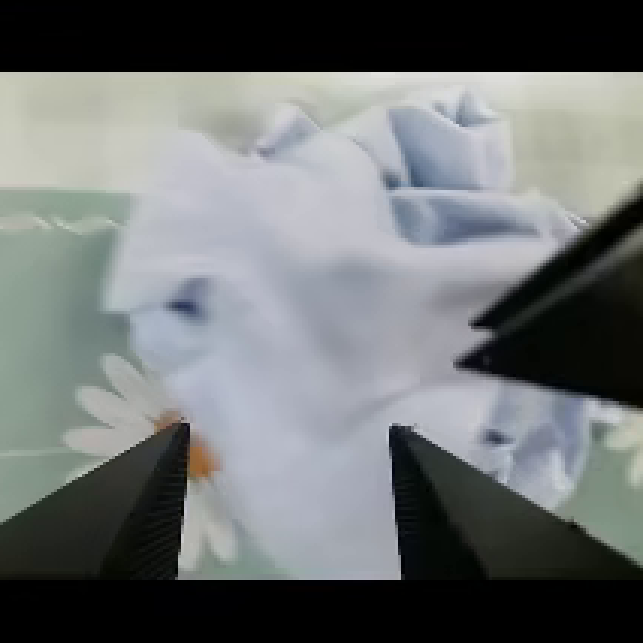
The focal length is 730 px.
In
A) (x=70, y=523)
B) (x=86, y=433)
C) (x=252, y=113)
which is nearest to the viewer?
(x=70, y=523)

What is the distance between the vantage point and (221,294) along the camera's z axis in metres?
0.372

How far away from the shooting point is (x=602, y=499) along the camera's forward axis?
438 mm

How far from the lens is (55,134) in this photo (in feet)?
1.210

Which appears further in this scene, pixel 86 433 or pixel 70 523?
pixel 86 433

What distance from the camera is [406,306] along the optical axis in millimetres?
392

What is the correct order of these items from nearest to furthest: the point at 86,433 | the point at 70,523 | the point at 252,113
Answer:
1. the point at 70,523
2. the point at 86,433
3. the point at 252,113

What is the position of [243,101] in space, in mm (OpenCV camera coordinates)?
(-45, -125, 413)

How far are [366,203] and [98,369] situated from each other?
6.76 inches

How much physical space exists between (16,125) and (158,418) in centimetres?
16.4

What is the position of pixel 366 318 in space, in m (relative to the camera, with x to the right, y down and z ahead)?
(0.024, -0.002, 0.386)

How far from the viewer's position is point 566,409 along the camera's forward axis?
443mm

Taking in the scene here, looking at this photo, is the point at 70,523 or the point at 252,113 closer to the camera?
the point at 70,523

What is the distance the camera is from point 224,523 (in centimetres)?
35.0

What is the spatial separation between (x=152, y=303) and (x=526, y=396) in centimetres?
22.5

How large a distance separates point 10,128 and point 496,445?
0.311 m

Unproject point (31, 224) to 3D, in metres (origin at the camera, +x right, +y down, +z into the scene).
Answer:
(-0.142, -0.047, 0.352)

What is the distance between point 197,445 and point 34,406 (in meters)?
0.078

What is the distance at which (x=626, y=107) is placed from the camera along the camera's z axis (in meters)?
0.523

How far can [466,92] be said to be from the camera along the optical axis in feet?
1.553

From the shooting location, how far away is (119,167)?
0.376 meters

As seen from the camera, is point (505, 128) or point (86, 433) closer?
point (86, 433)

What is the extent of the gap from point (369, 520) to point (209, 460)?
3.40 inches
